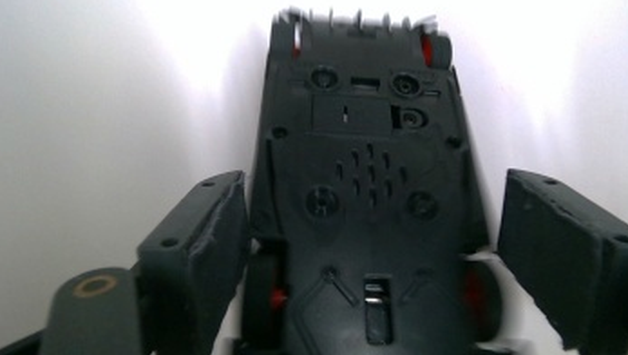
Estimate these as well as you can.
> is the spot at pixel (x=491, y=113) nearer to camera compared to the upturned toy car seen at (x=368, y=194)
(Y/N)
N
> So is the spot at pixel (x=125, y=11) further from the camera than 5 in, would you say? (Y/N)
Y
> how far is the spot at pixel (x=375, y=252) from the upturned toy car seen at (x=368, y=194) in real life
I'd say 1.5 cm.
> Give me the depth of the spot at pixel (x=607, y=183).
Approximately 19.0 cm.
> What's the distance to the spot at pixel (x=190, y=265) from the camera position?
6.7 cm from the camera.
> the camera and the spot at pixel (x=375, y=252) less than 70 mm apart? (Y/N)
N
